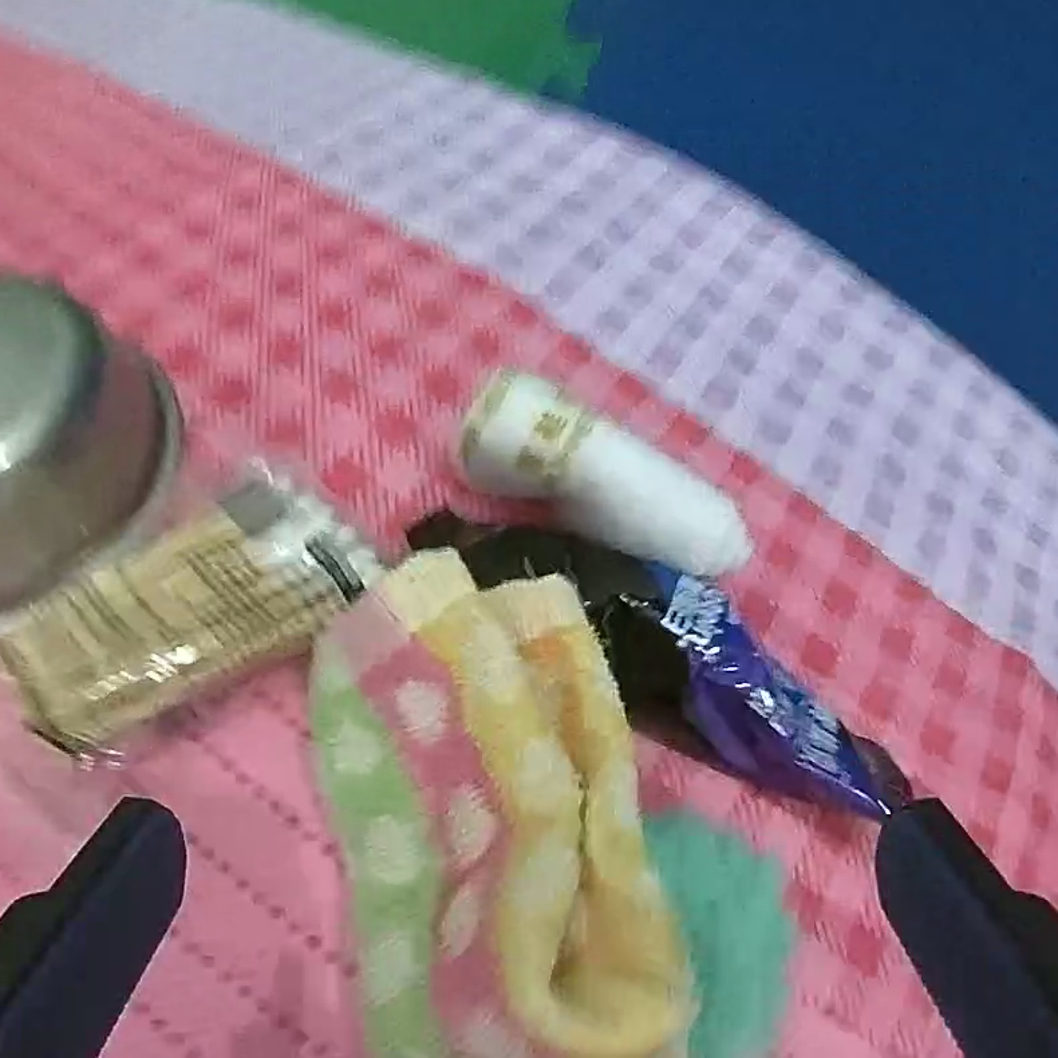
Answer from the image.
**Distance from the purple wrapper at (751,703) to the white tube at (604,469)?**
About 0.071 m

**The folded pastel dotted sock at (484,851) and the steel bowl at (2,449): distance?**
About 0.154 m

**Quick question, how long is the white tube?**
About 0.081 m

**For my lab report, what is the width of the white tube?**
About 0.031 m

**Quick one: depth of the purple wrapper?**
About 0.207 m

